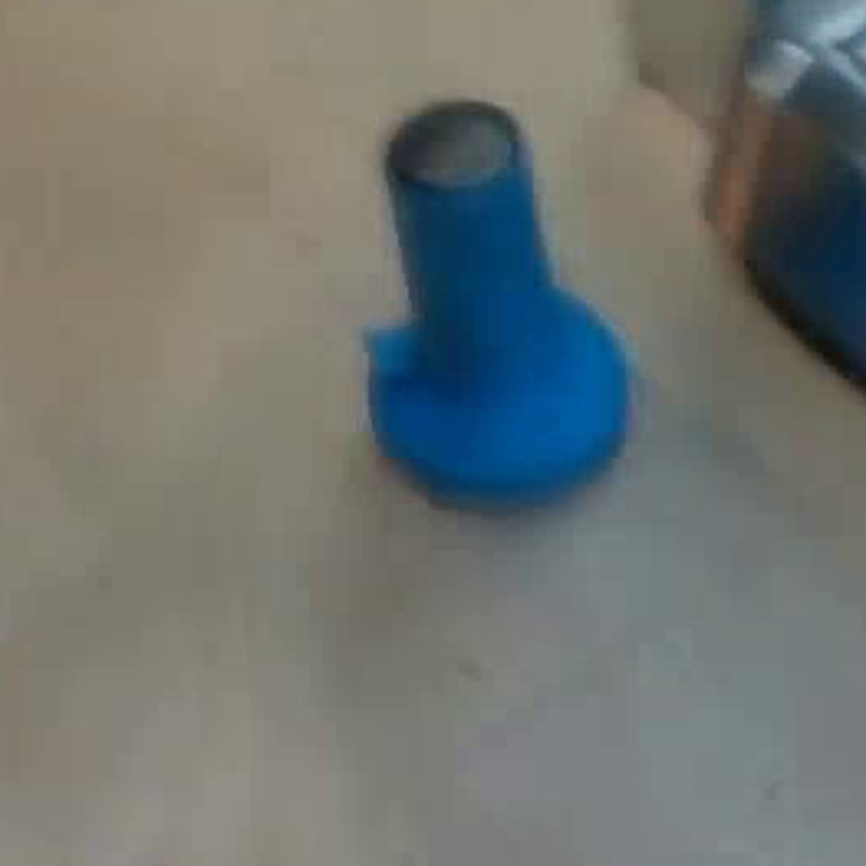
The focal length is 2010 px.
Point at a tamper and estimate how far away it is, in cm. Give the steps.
Position in the image: (485, 327)
Endpoints: (497, 107), (497, 508)
Size in the image = 508 - 107 = 401 px
True size ~ 7.7 cm
Distance = focal length * true size / size in the image = 2010 * 7.7 / 401 = 38.6 cm
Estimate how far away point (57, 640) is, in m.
0.386
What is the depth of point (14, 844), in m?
0.359
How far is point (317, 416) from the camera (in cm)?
41.6
